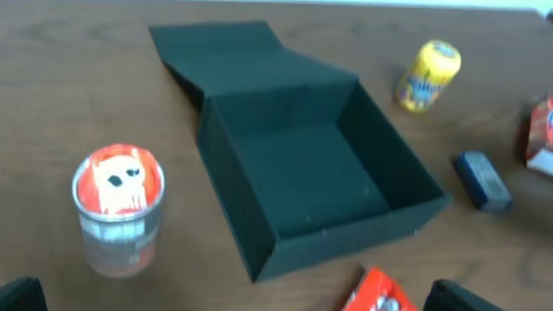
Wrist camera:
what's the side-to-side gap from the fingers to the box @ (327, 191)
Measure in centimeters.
11.2 centimeters right

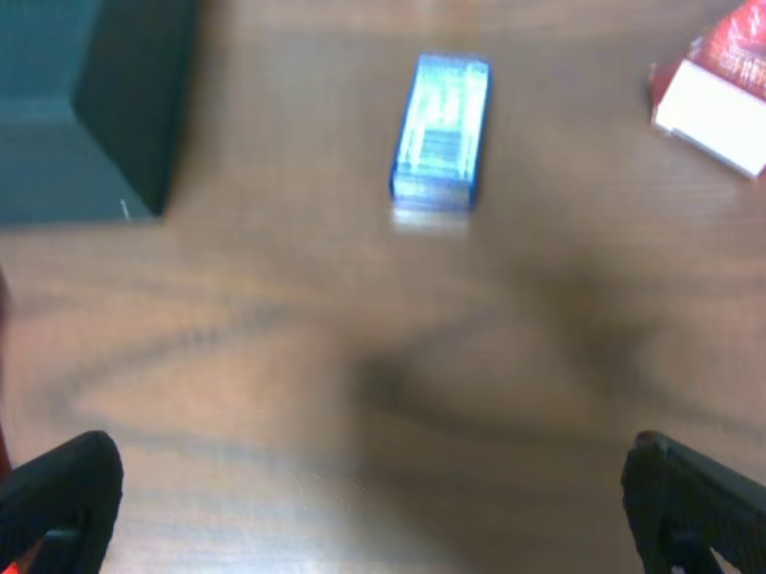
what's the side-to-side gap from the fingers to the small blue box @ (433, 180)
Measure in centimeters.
2.7 centimeters right

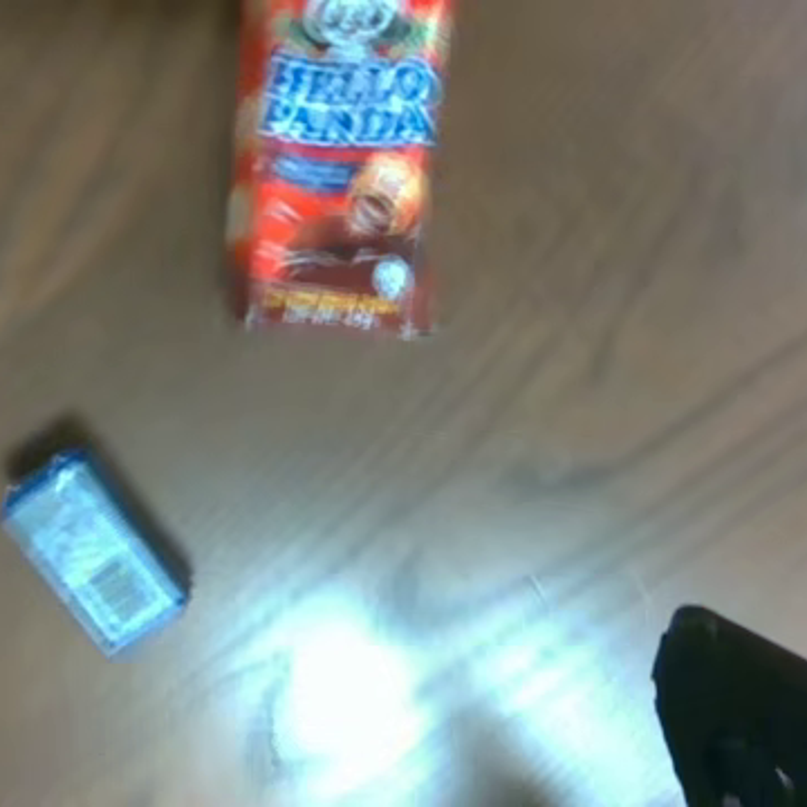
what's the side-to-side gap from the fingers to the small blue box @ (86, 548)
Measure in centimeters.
8.5 centimeters left

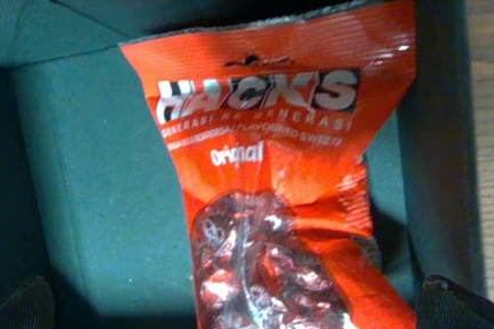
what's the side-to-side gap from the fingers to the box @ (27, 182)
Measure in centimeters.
11.3 centimeters left

